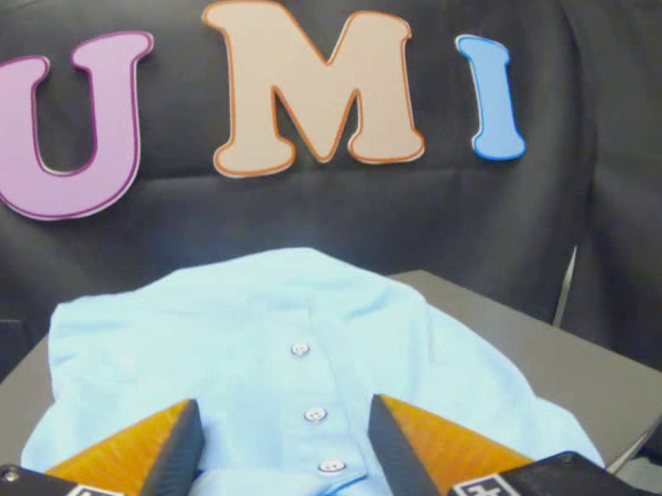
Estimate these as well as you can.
Please determine whether the surface at 87,175 is closer to the camera than the surface at 511,148. Format: JSON
=> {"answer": true}
Find the distance between the surface at 180,54 and the camera. Answer in inches. Format: JSON
=> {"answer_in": 15.9}
Depth reading at the surface at 571,437? Answer in inches. Format: JSON
=> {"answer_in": 4.2}
